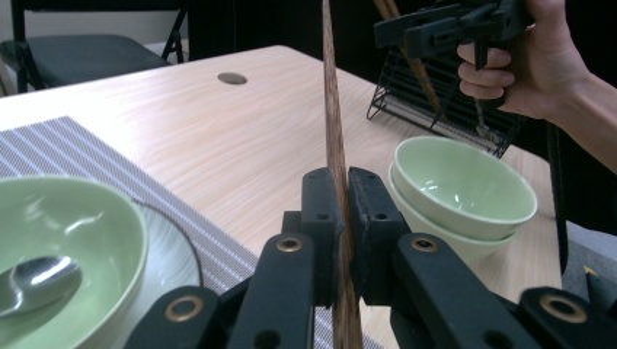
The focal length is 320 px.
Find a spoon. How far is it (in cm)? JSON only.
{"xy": [41, 279], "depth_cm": 18.9}
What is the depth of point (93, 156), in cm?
31.5
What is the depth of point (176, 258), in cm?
22.1
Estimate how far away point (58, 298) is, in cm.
19.4
